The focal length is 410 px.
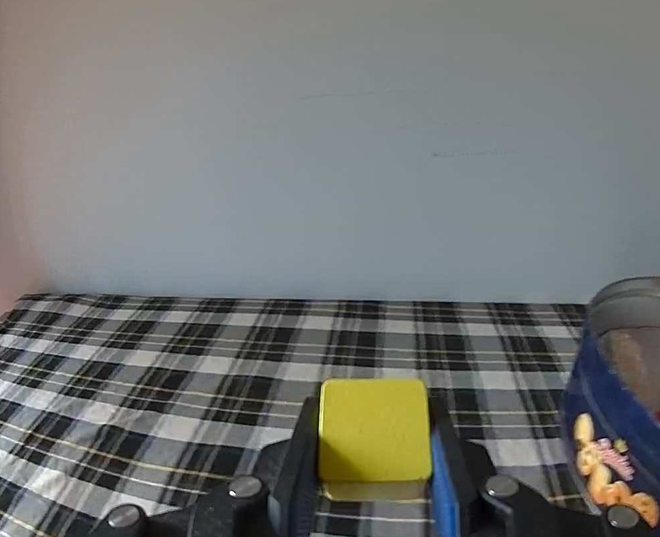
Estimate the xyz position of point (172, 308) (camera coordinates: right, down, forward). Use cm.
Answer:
(-15.9, 3.7, 38.6)

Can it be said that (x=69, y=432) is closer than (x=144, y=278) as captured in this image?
Yes

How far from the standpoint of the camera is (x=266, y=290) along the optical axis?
0.40m

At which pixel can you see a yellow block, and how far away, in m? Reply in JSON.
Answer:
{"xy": [373, 428], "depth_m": 0.096}

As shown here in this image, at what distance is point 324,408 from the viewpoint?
101 mm

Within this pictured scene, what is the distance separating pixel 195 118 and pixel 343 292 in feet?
0.72

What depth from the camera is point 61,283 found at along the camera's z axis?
436 mm

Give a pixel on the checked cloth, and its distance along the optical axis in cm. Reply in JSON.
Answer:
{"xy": [118, 385], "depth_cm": 27.2}

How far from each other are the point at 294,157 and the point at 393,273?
0.14m

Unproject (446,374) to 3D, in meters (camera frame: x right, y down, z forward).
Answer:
(0.082, 0.074, 0.270)

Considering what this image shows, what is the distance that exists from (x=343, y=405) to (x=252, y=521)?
0.134 ft

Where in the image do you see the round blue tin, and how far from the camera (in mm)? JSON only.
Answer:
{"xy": [617, 452], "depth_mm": 136}

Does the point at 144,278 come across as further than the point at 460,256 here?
Yes

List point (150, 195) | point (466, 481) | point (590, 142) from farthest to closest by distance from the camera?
point (150, 195), point (590, 142), point (466, 481)

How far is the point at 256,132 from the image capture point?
348 mm

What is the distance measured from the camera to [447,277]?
1.217 ft

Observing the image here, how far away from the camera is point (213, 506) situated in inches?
2.73

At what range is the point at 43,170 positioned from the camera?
0.39m

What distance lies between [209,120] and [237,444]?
0.912ft

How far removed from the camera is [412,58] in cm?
30.6
